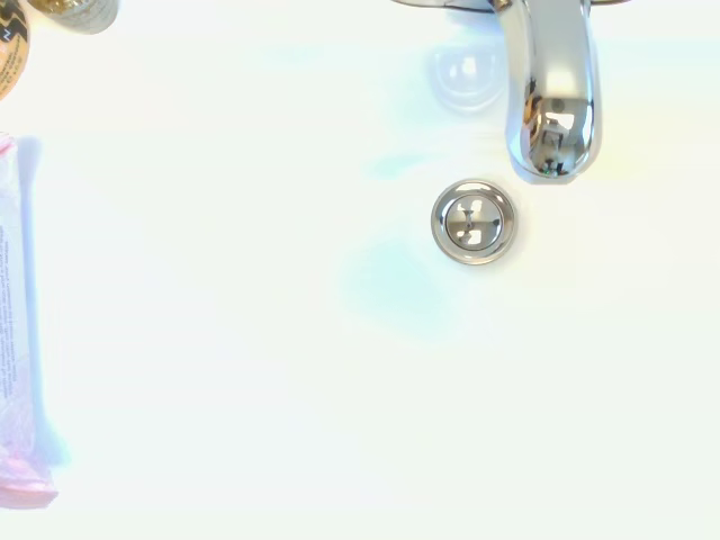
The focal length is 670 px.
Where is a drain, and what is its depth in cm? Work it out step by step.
Pixel: (475, 221)
Edges: (431, 222), (515, 222)
Span in the image = 515 - 431 = 84 px
Actual span ≈ 5.7 cm
Distance from the camera = focal length * actual span / span in the image = 670 * 5.7 / 84 = 45.5 cm
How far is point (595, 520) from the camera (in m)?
0.443
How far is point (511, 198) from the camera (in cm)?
45.9
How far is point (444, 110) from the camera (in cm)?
46.9
